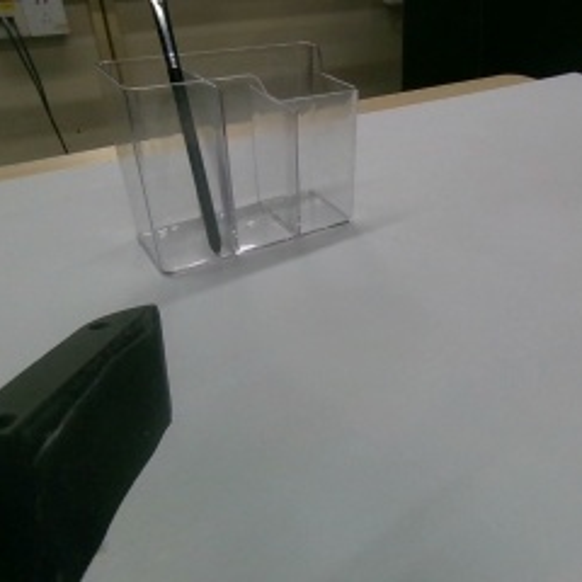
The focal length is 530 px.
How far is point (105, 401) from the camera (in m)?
0.069
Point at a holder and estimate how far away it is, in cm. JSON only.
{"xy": [253, 156], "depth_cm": 27.9}
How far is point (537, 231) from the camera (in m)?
0.347
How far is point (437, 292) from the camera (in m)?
0.287
